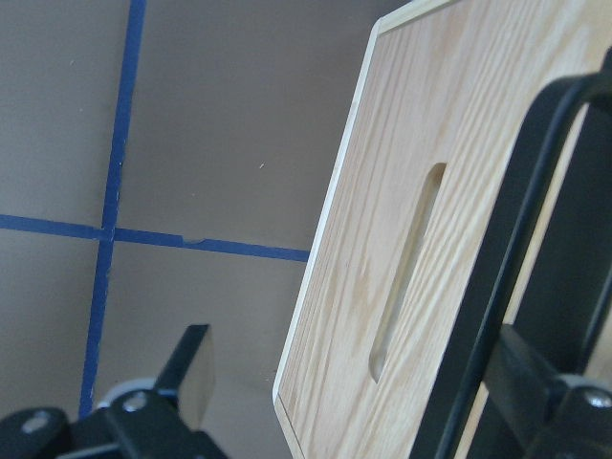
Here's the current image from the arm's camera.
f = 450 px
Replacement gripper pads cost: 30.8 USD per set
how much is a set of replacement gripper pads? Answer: A set of replacement gripper pads costs 30.8 USD.
Calculate the distance from point (x=580, y=180) to the spot at (x=535, y=191). I need it in millimetres. Answer: 32 millimeters.
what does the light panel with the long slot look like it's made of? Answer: wood, maybe plywood
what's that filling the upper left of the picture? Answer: It's a flat grey surface, like a tiled floor, with blue lines crossing it.
I need to know: is point (x=230, y=418) nearer the camera than the spot at (x=535, y=191) is? Answer: No.
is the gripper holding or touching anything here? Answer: Nothing is clamped between the jaws, but the right one looks to be up against the curved black bar.
